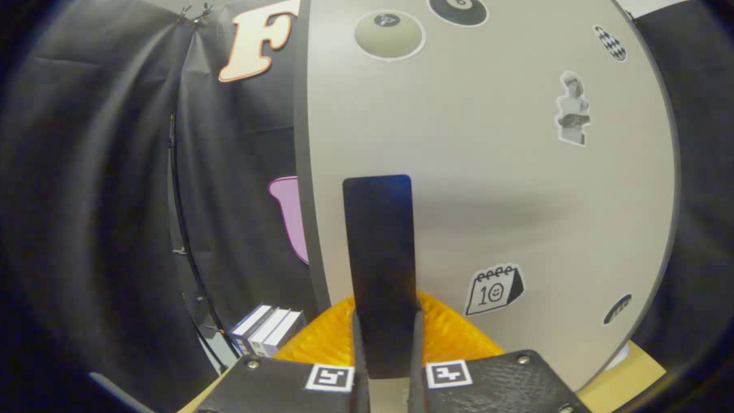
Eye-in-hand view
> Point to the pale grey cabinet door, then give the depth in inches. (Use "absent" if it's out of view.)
496,157, 6.1 inches
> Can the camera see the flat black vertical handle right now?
yes
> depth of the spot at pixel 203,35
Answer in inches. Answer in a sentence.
It's roughly 23.9 inches from the lens.
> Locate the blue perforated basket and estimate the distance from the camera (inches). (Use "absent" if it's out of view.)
absent
